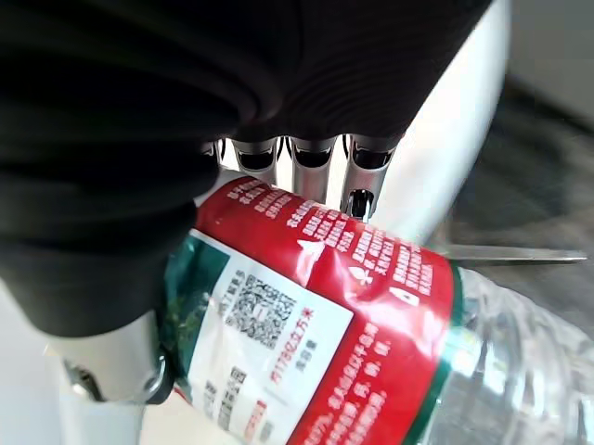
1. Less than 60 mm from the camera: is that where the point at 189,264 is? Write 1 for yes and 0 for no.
0
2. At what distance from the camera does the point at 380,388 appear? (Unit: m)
Roughly 0.07 m.
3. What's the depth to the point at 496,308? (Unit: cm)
It's 8 cm away.
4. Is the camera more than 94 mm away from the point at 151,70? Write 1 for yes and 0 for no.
0
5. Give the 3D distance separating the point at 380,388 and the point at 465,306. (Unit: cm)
roughly 3 cm
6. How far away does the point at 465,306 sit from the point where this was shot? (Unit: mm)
It's 77 mm away.
